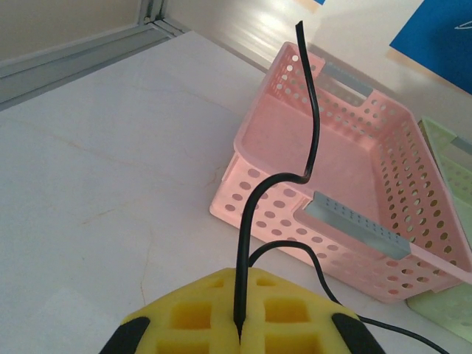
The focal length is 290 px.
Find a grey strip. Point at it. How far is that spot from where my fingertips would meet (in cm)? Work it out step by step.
Where the fingertips would meet: at (241, 284), depth ≈ 9.4 cm
Grey strip: at (323, 208), depth ≈ 19.4 cm
Ahead = object depth - fingertip depth = 19.4 - 9.4 = 10.0 cm
Right of the fingertips ≈ 5.7 cm
Down from the fingertips ≈ -1.4 cm
Distance = √(ahead² + right² + down²) = √(10.0² + 5.7² + (-1.4)²) = 11.6 cm
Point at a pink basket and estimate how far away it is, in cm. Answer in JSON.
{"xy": [376, 172], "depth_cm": 40.7}
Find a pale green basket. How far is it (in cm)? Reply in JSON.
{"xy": [448, 307], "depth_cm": 25.3}
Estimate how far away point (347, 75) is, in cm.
40.8
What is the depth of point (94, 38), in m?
0.43
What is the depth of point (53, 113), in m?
0.26
